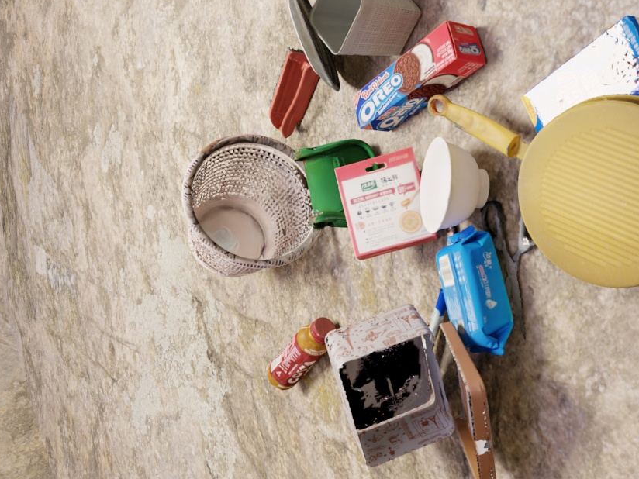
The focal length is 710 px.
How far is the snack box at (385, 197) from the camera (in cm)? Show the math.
Edges: (372, 157), (396, 251)
Actual span ~ 13.1 cm
Span in pixels = sqrt((396 - 372)**2 + (251 - 157)**2) = 97 px
Depth = focal length * actual span / span in pixels = 710 * 13.1 / 97 = 95.9 cm
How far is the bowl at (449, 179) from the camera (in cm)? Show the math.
Edges: (435, 138), (435, 232)
Actual span ~ 11.7 cm
Span in pixels = 232 - 138 = 94 px
Depth = focal length * actual span / span in pixels = 710 * 11.7 / 94 = 88.4 cm
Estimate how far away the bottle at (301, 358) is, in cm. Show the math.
Edges: (331, 321), (272, 384)
Actual span ~ 14.5 cm
Span in pixels = sqrt((331 - 272)**2 + (384 - 321)**2) = 86 px
Depth = focal length * actual span / span in pixels = 710 * 14.5 / 86 = 119.7 cm
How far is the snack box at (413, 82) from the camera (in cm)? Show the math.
Edges: (357, 124), (478, 34)
Actual span ~ 20.1 cm
Span in pixels = sqrt((478 - 357)**2 + (124 - 34)**2) = 151 px
Depth = focal length * actual span / span in pixels = 710 * 20.1 / 151 = 94.5 cm
